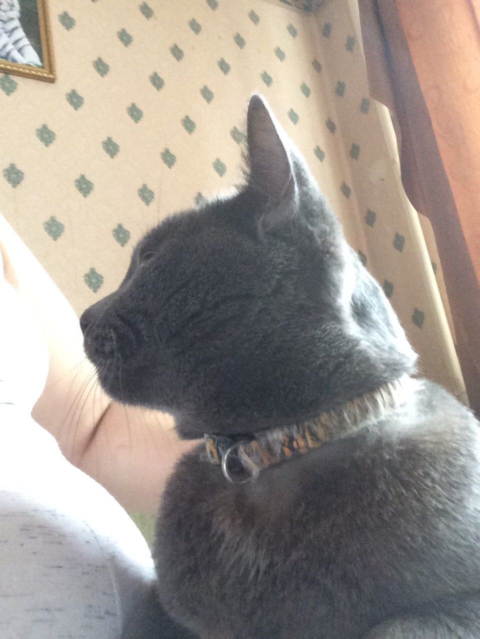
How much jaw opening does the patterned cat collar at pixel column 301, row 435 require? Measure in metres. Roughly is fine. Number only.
0.01
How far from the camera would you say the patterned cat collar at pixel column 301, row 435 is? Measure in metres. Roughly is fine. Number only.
0.26
